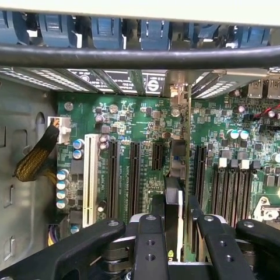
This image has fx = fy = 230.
(1) Looking at this photo, what's the depth of the spot at (60,81)?
Solution: The distance between the lens and the spot at (60,81) is 0.16 m.
(2) What's the distance to the spot at (23,184) from the camera position?
Solution: The spot at (23,184) appears at a camera distance of 0.18 m.
(3) I want to know how far the spot at (69,243) is from the camera.
Solution: Measured from the camera, the spot at (69,243) is 0.09 m away.
